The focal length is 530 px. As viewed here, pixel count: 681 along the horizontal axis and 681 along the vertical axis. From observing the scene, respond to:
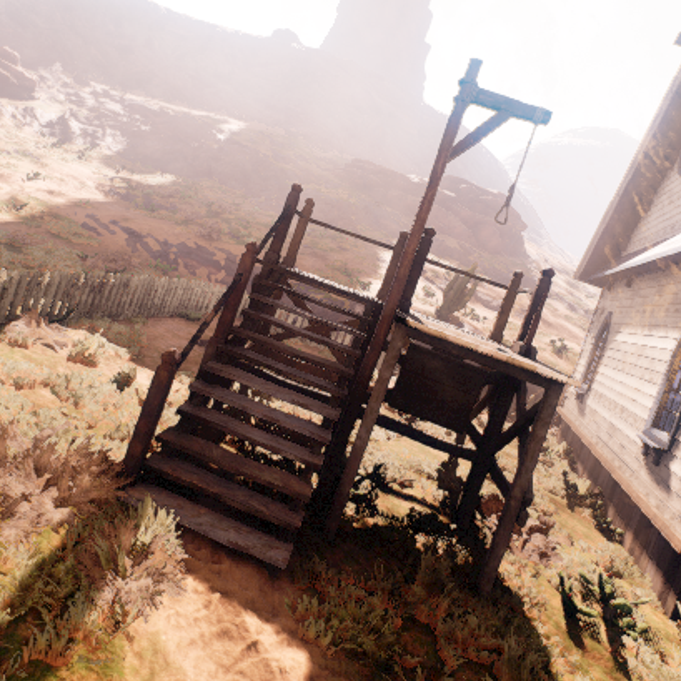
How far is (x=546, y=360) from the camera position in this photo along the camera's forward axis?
22.5 m

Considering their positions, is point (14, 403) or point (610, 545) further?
point (610, 545)

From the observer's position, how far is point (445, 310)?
2043 centimetres

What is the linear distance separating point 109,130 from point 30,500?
1768 inches

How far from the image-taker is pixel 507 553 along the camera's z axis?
697cm

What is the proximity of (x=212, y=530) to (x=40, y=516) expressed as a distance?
4.81 feet

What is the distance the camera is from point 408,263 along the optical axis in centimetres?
621

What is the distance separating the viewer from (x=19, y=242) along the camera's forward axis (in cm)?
1604

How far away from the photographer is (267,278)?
731 centimetres

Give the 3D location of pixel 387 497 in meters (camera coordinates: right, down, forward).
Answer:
(0.62, 2.05, 7.62)

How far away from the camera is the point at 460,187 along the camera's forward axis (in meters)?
49.5

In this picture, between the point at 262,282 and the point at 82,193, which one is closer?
the point at 262,282

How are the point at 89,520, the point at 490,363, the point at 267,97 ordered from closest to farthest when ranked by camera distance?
the point at 89,520
the point at 490,363
the point at 267,97

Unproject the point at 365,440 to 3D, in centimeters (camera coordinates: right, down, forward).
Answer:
(25, 99, 573)

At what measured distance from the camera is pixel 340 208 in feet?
128

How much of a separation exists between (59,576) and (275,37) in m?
79.0

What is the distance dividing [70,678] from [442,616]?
3011 mm

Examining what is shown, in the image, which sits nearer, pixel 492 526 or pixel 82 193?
pixel 492 526

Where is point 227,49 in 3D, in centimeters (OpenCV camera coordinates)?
(-1437, -3691, 6252)

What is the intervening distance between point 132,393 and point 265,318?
2339 mm

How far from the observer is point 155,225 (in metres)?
24.5

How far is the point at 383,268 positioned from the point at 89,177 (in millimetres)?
18637

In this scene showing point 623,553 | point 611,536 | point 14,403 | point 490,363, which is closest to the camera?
point 490,363
